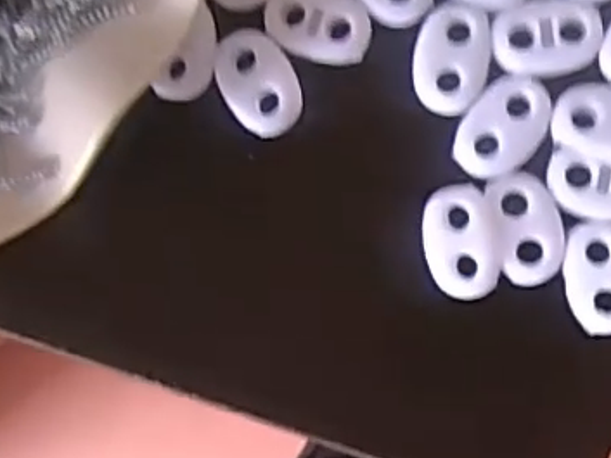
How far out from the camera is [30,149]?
0.200 metres

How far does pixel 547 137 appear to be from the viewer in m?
0.194

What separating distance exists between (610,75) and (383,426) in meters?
0.124

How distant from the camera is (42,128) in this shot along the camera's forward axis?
0.655ft

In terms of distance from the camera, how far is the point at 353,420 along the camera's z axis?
26.7 centimetres

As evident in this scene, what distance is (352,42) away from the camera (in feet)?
0.661

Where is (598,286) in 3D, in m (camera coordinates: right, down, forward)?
(0.059, 0.012, 0.191)

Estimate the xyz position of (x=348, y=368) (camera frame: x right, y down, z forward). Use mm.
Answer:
(12, 39, 268)

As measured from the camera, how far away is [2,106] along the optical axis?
20.4 cm

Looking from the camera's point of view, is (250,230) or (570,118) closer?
(570,118)

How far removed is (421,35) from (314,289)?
8.9 centimetres

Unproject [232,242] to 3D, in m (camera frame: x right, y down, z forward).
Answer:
(-0.018, 0.004, 0.253)

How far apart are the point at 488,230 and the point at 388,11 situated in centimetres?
5.0

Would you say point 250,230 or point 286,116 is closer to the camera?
point 286,116

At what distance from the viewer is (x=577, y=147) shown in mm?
192

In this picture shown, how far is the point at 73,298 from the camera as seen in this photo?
22.4 centimetres

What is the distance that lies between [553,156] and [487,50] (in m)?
0.026

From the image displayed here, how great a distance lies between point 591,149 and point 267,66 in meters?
0.069

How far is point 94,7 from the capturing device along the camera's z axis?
0.198 metres

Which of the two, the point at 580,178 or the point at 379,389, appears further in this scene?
the point at 379,389

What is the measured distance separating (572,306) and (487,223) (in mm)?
24
